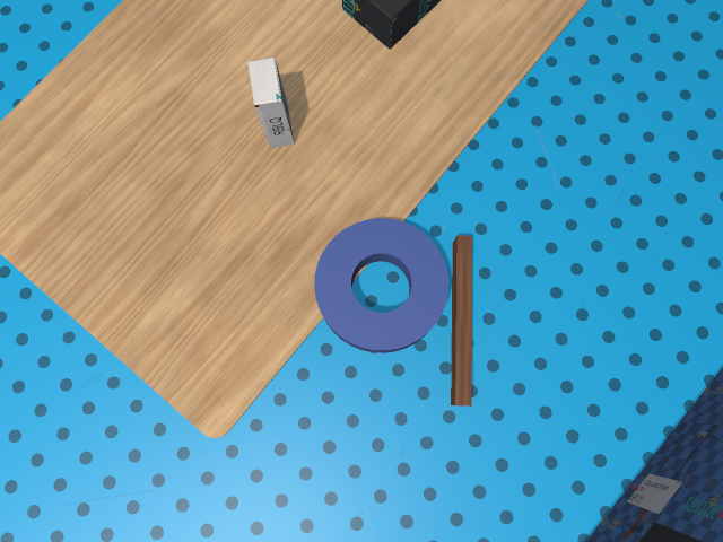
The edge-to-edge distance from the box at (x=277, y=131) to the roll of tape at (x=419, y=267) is 2.6in.
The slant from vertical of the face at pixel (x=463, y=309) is 90°.
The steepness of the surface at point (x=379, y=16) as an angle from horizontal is 89°.
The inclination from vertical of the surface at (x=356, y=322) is 90°.
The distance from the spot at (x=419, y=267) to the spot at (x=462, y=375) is 2.4in.
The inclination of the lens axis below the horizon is 78°.
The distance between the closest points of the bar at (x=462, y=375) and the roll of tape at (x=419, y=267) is 0.2in.
